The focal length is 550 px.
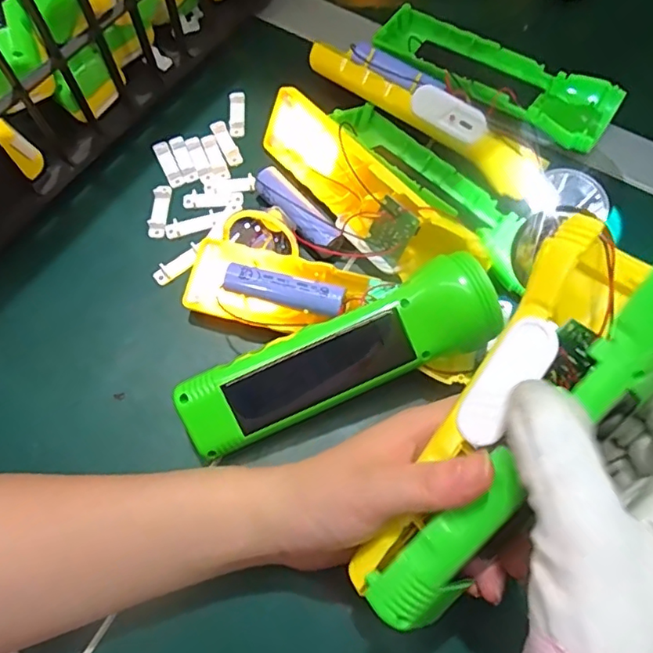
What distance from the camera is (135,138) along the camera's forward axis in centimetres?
36.2

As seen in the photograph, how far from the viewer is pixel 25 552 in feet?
0.720

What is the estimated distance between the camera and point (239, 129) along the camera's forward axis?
0.366 meters

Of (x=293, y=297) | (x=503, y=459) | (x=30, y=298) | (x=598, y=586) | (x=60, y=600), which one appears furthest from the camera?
(x=30, y=298)

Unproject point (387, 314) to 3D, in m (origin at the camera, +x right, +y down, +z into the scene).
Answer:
(0.030, -0.006, 0.271)

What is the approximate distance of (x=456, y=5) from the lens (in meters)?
0.454

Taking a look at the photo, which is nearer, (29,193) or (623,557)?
(623,557)

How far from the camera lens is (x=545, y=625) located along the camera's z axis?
158 millimetres

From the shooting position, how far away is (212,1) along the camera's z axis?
15.30 inches

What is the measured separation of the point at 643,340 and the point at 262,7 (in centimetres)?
37.4

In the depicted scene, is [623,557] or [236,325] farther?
[236,325]

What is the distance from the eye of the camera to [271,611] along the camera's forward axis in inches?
10.18

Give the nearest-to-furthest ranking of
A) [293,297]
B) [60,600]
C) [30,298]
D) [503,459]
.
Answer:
[503,459] < [60,600] < [293,297] < [30,298]

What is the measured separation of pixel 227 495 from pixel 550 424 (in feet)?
0.431

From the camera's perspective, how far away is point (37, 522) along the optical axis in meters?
0.225

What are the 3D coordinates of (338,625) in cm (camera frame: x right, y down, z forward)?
(0.6, 13.9, 25.6)

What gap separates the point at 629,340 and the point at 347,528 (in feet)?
0.386

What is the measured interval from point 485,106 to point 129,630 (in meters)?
0.359

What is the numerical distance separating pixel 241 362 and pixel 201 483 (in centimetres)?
6.3

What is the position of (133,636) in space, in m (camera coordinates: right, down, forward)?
(-0.090, 0.145, 0.256)

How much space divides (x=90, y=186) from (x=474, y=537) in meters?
0.306

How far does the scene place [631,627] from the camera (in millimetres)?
147

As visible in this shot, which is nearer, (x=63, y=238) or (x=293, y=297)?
(x=293, y=297)
